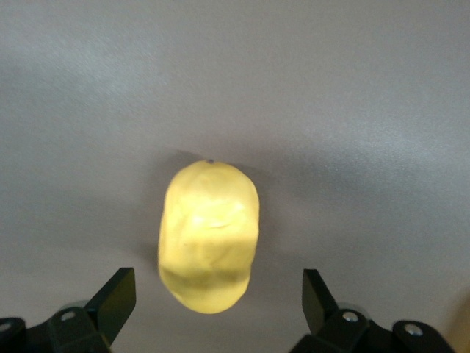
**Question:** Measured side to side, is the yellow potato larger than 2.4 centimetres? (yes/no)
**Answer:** yes

